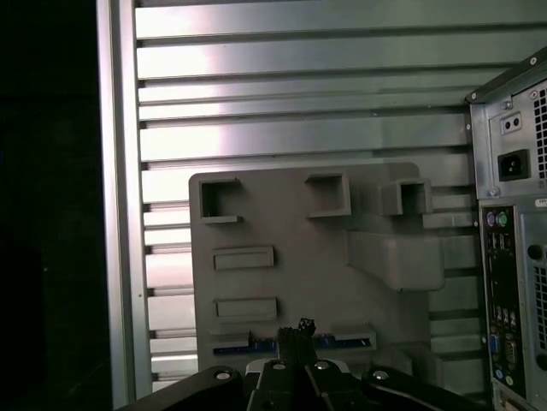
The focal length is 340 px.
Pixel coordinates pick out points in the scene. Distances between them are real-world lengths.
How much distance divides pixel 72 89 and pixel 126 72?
38.94 inches

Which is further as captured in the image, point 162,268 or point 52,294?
point 52,294

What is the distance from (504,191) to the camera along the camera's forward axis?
0.298 m

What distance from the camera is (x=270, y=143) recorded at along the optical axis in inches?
12.77

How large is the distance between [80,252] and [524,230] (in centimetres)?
120.9

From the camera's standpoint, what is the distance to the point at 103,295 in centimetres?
111.6

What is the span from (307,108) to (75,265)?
1.093 meters

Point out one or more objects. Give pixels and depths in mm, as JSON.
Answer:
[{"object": "grey holder tray", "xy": [282, 222], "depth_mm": 315}]

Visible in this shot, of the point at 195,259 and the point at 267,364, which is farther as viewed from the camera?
the point at 195,259

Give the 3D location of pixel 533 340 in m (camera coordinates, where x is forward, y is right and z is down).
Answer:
(0.257, 0.200, 0.100)

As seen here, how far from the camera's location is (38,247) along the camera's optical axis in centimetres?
112.2

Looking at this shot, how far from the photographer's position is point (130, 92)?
32.2cm

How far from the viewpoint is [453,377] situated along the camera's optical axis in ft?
1.047

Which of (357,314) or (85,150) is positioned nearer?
(357,314)

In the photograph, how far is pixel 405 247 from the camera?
17.7 centimetres

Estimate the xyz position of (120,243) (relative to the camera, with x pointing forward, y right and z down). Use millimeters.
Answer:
(318, -144, 32)

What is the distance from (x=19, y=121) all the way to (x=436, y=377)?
54.15 inches

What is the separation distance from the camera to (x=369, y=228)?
317mm
